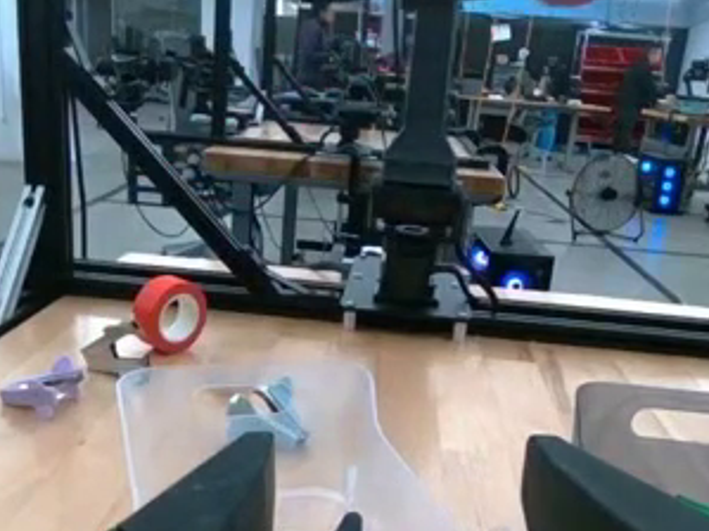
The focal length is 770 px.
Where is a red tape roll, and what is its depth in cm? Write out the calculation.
Location: (174, 302)
Edges: (133, 315), (205, 315)
Size in pixels = 205 - 133 = 72 px
Physical size ~ 6.3 cm
Depth = focal length * physical size / size in pixels = 770 * 6.3 / 72 = 67.4 cm
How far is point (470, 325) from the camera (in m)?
0.76
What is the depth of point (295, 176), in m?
1.79
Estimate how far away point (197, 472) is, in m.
0.09
